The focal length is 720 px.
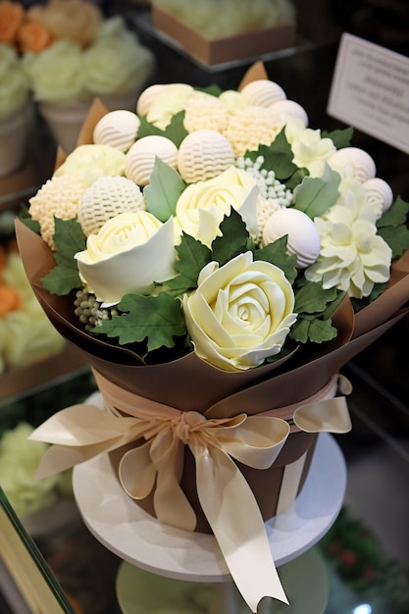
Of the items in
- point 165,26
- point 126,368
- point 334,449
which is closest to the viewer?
point 126,368

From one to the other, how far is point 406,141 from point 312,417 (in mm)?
374

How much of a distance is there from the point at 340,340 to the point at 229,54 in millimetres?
609

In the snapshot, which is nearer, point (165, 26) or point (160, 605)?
point (160, 605)

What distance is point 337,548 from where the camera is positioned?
0.77 m

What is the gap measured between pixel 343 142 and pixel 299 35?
0.35 m

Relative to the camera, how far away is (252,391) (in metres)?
0.58

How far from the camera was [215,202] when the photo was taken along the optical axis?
594mm

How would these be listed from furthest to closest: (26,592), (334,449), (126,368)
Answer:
(334,449) → (26,592) → (126,368)

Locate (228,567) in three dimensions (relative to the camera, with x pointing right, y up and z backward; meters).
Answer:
(0.02, -0.24, -0.65)

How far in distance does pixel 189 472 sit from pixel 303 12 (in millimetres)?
677

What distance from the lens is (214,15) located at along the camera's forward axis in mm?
1038

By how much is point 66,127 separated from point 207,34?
0.96ft

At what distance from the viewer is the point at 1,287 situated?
1139 mm

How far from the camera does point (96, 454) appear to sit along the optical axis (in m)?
0.70

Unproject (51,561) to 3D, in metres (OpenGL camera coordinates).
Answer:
(-0.16, -0.27, -0.75)

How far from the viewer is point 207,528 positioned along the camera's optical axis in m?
0.70

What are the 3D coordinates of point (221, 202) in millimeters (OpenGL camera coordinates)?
(14, 86, -590)

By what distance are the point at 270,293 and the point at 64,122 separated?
75 cm

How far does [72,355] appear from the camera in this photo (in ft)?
3.71

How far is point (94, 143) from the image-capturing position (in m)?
0.75

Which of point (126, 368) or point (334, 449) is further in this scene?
point (334, 449)
